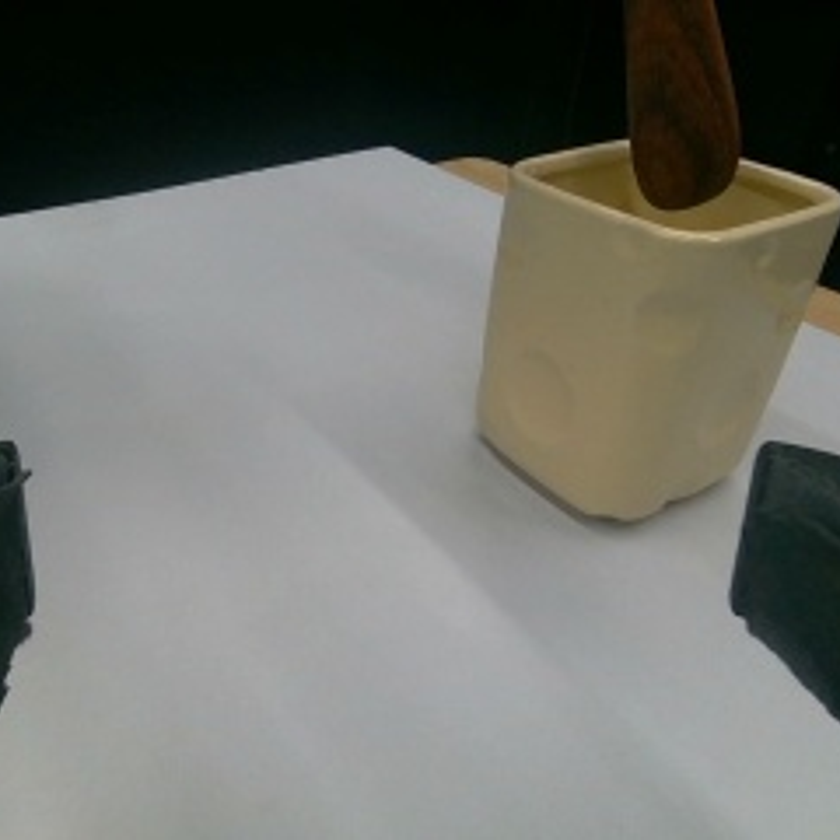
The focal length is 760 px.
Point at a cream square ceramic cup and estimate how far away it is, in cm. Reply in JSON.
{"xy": [645, 299], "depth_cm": 21.5}
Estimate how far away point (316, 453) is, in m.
0.30
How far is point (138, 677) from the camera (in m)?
0.22
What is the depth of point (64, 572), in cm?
25.3
